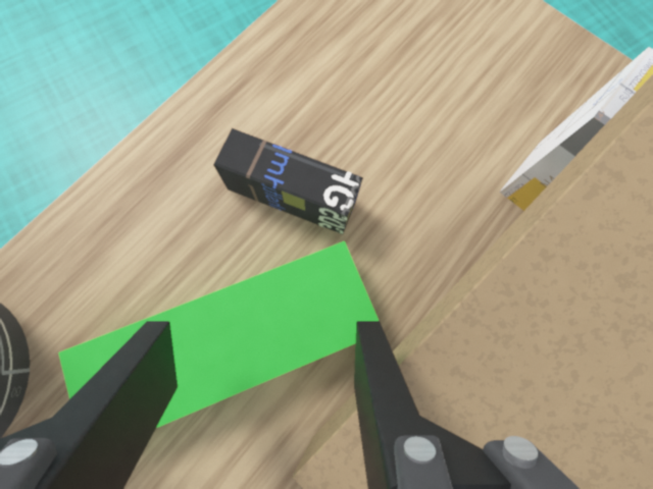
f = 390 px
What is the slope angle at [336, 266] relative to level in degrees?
0
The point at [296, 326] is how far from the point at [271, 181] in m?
0.050
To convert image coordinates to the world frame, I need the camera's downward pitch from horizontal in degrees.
76
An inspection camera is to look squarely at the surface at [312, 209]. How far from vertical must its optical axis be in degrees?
90
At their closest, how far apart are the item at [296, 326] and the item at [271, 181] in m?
0.007
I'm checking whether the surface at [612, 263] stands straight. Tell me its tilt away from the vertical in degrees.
65
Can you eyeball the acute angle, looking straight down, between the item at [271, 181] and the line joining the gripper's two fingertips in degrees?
22
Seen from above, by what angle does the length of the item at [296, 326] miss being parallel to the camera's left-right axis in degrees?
22
